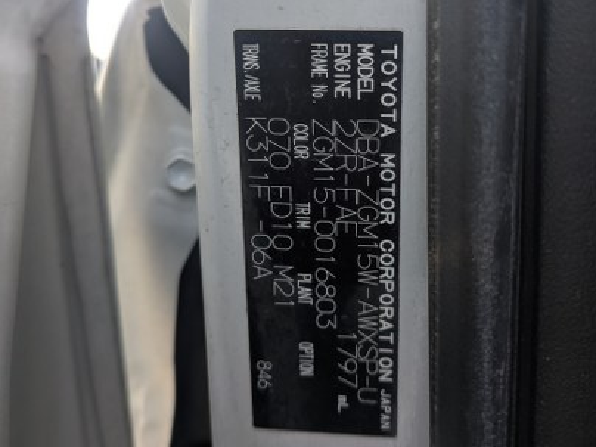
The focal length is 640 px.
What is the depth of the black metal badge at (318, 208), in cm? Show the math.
Endpoints: (318, 30), (318, 432)
Real size ≈ 10.2 cm
Size in the image = 432 − 30 = 402 px
Distance = focal length × real size / size in the image = 640 × 10.2 / 402 = 16.2 cm
